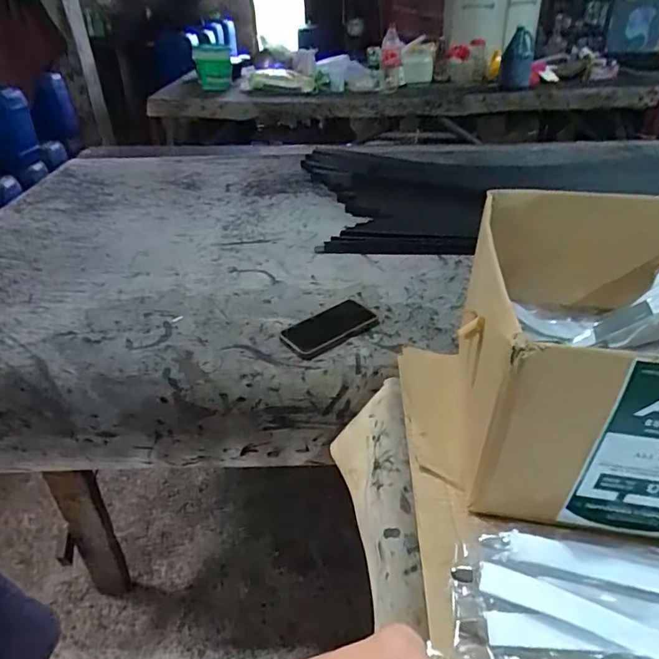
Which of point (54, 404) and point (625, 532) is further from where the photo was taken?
point (54, 404)

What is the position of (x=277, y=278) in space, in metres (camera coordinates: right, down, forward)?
(-0.103, -0.102, 0.994)

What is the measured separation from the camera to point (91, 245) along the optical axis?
44.05 inches

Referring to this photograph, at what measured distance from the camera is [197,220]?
1.21 meters

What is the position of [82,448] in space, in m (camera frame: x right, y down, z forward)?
(-0.406, 0.195, 0.822)

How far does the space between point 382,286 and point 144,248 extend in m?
0.54

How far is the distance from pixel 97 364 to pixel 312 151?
113.4cm

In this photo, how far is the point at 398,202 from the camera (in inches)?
48.41

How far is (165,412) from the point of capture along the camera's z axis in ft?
2.54

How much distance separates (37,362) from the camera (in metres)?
0.77

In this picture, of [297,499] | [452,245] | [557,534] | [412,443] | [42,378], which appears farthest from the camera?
[297,499]

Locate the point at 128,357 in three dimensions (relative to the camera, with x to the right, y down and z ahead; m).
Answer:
(-0.316, 0.045, 0.788)

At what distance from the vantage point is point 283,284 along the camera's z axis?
976 mm

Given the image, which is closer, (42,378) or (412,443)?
(412,443)

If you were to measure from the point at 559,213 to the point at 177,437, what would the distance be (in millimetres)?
662

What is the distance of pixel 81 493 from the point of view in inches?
40.14

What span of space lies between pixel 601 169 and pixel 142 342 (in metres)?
1.49

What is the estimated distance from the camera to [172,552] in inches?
53.46

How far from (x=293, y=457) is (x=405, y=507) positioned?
1.017ft

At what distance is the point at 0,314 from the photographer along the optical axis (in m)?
0.89

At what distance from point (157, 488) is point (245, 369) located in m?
0.93

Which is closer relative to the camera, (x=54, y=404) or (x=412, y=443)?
(x=412, y=443)

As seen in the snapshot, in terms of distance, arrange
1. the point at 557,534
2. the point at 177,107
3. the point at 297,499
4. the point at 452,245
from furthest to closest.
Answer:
the point at 177,107, the point at 297,499, the point at 452,245, the point at 557,534
